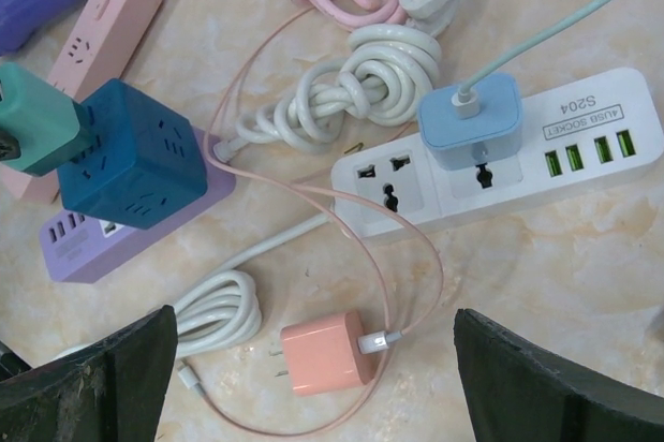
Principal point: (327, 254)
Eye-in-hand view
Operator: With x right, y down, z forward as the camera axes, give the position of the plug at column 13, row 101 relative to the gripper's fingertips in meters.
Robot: (-0.130, -0.086, 0.047)
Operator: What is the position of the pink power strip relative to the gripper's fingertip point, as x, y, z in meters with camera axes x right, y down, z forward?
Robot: (-0.153, -0.199, 0.194)
